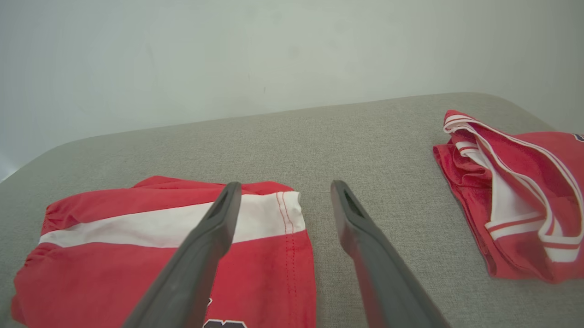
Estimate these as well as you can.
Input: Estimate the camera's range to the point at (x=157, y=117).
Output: 68.0 centimeters
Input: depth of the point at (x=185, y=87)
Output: 62.2 centimeters
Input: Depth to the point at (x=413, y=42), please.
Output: 51.3 centimeters
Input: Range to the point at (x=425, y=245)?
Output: 18.6 centimeters
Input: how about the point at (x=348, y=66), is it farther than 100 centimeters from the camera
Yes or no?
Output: no
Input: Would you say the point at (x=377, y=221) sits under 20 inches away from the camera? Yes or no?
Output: yes
